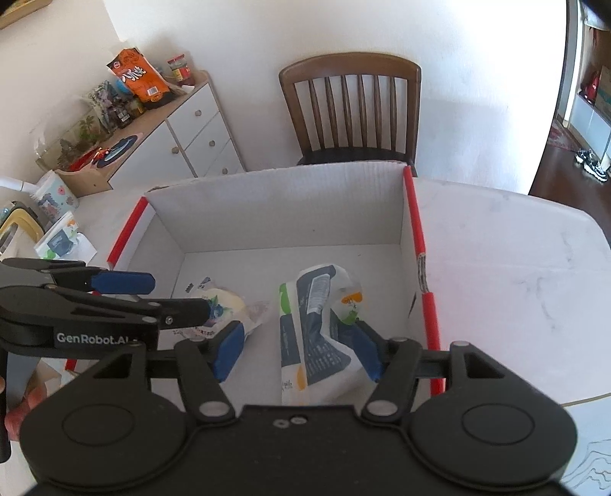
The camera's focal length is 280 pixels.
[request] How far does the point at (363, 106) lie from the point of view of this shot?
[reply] About 33.6 in.
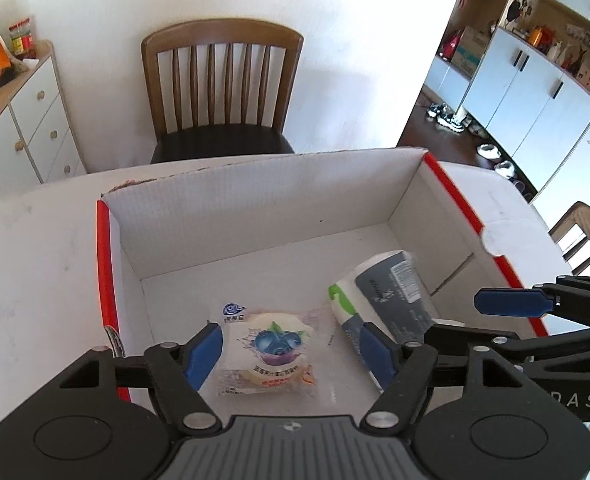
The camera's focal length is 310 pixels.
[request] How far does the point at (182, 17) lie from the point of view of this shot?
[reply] About 26.1 in.
